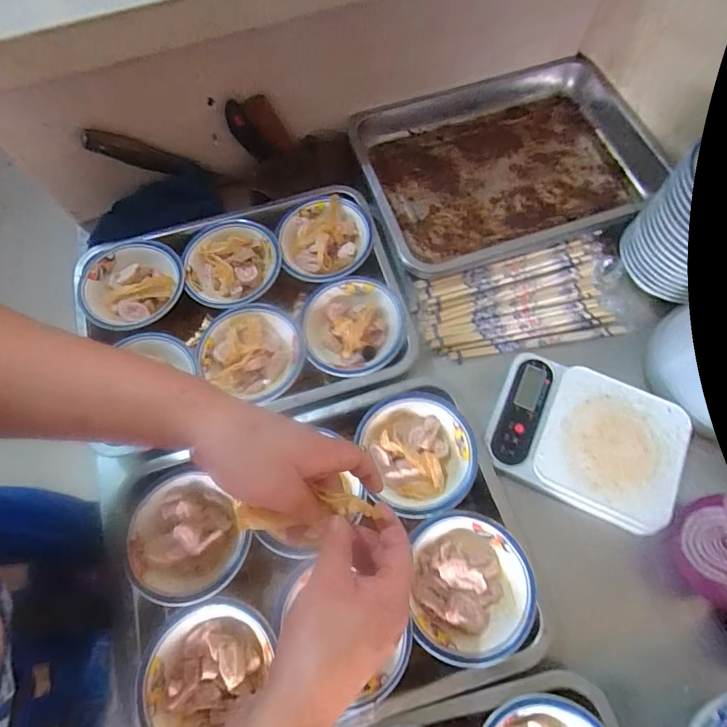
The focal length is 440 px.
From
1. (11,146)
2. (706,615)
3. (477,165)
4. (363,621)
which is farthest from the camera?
(477,165)

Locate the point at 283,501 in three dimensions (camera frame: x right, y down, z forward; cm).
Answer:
(-5.7, 9.9, 31.2)

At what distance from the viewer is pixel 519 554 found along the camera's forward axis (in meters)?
0.417

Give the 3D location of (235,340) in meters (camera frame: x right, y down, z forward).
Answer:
(-0.152, -0.028, 0.521)

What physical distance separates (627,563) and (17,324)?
603mm

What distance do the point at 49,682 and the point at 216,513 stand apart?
204 mm

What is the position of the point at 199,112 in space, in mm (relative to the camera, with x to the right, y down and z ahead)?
(-204, -313, 543)

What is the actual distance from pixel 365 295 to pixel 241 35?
0.310m

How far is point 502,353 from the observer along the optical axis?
541 mm

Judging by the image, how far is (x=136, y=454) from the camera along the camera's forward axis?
47.4cm

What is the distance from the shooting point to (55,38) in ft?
1.367

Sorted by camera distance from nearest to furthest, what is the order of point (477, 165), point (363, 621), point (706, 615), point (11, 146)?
1. point (363, 621)
2. point (706, 615)
3. point (11, 146)
4. point (477, 165)

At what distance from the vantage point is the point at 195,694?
1.323 ft

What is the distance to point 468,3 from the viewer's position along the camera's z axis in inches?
22.36

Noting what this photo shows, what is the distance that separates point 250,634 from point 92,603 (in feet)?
0.673

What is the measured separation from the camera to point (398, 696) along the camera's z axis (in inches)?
15.19

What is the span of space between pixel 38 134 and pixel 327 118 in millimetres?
353

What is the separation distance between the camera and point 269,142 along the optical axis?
23.85 inches

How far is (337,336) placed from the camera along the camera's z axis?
0.534m

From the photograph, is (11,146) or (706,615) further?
(11,146)

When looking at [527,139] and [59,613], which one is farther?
[527,139]

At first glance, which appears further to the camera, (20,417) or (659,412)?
(659,412)

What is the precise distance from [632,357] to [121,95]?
677mm
